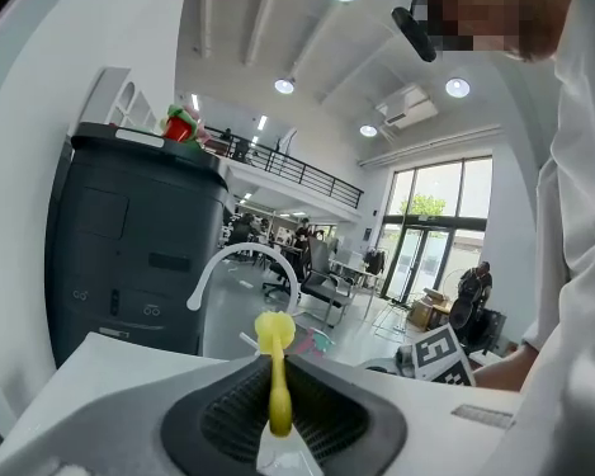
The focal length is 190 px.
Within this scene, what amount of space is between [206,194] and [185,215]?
3.32 inches

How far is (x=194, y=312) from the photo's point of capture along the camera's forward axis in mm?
533

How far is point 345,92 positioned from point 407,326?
19.270 feet

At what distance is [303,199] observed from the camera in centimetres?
591.1

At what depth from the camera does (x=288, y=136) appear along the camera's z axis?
5596mm

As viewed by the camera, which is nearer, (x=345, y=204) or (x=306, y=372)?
(x=306, y=372)

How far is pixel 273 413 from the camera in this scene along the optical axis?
7.2 centimetres

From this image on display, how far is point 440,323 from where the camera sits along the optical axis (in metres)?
3.068

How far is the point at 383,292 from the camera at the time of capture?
17.471 feet

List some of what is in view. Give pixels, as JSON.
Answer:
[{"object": "brush", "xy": [273, 335]}]

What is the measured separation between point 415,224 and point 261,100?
5.503 meters

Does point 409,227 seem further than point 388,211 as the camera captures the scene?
No

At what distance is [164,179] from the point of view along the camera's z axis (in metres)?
0.441

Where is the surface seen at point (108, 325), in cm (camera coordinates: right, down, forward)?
(-55.8, 24.8, 37.3)

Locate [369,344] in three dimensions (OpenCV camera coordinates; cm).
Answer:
(90.5, 126.0, 206.4)

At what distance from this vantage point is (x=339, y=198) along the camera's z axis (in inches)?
253.86

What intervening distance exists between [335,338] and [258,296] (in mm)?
1166

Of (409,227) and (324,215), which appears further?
(324,215)
